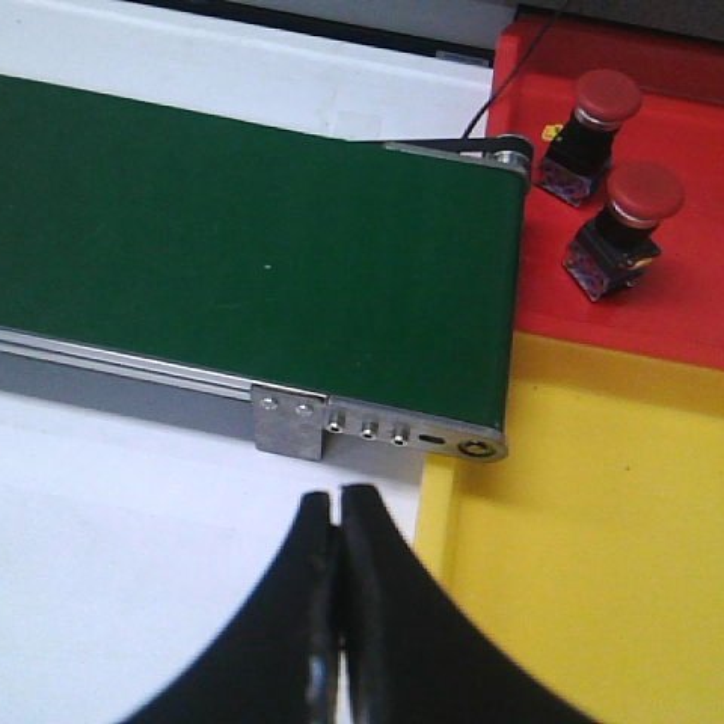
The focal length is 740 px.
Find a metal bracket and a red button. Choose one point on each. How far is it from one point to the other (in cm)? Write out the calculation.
Metal bracket: at (288, 415), depth ≈ 33.5 cm
Red button: at (607, 94), depth ≈ 41.2 cm
Offset in the image plane ≈ 24.1 cm
Depth offset = 41.2 − 33.5 = 7.7 cm
Distance = √(offset in the image plane² + depth offset²) = √(24.1² + 7.7²) = 25.3 cm
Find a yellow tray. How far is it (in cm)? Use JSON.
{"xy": [637, 551], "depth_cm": 36.0}
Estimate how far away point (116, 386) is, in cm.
39.3
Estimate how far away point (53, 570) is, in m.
0.344
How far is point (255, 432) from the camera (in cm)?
35.9
